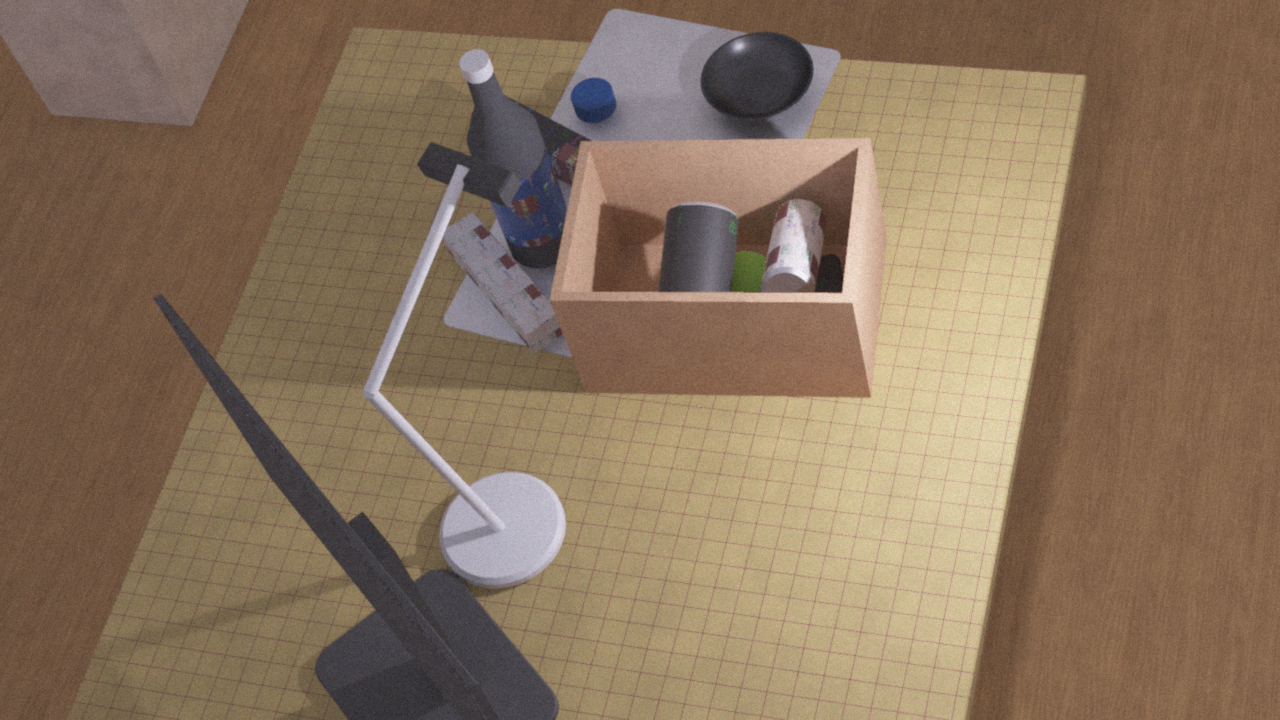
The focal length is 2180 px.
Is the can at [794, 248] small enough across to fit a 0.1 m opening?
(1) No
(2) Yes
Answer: 2
